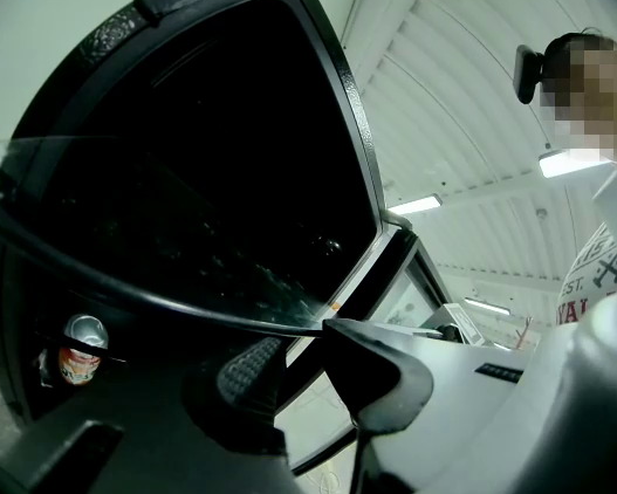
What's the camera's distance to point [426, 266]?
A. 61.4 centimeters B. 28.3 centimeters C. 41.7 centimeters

B. 28.3 centimeters

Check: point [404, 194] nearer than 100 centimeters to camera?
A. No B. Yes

A. No

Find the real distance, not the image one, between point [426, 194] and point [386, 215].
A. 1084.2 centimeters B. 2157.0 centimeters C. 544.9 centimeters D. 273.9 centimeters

D. 273.9 centimeters

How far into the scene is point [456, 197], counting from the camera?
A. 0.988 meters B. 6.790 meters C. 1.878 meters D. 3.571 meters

C. 1.878 meters

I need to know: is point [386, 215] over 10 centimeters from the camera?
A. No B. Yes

B. Yes

